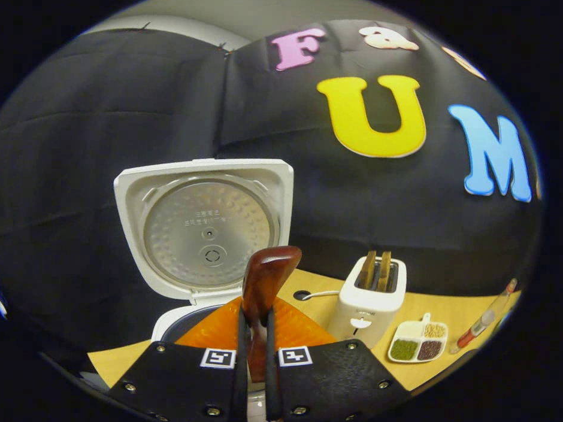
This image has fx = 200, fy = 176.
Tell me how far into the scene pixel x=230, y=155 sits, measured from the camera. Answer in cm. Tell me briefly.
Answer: 73.1cm from the camera.
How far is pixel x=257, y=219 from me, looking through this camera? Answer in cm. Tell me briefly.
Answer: 25.6cm from the camera.
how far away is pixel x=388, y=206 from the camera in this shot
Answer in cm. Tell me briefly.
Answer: Looks like 49.8cm.
